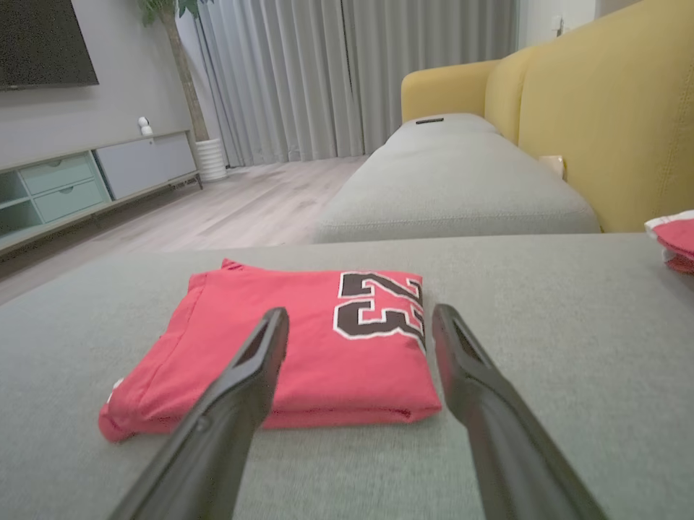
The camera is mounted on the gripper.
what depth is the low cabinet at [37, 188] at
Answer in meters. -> It's about 1.873 m away.
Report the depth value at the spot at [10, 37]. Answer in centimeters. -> Roughly 202.1 cm.
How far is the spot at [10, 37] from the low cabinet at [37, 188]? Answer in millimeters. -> About 943 mm apart.
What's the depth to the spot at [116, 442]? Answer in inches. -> Looks like 8.8 in.
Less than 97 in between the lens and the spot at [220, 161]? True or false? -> false
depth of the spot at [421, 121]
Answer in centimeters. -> Close to 206.7 cm.
